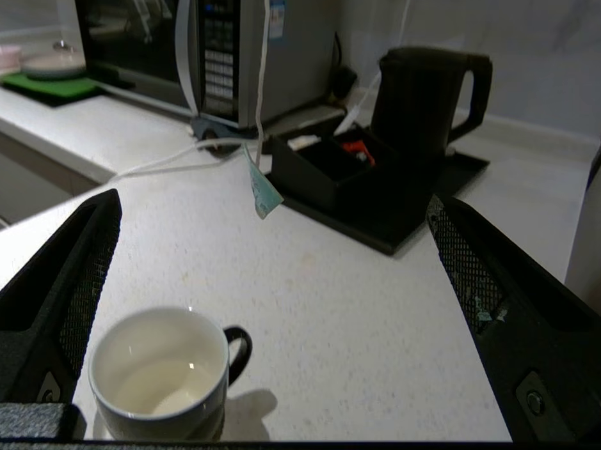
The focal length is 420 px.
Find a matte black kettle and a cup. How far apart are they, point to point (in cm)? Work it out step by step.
Matte black kettle: at (424, 71), depth ≈ 58.5 cm
Cup: at (162, 371), depth ≈ 29.8 cm
Gap across the image ≈ 44.4 cm
Depth gap = 58.5 - 29.8 = 28.7 cm
Distance = √(gap across the image² + depth gap²) = √(44.4² + 28.7²) = 52.9 cm
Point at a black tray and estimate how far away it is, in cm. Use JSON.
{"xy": [381, 227], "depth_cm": 54.1}
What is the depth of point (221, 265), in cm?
49.7
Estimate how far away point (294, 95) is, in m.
0.849
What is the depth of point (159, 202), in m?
0.609
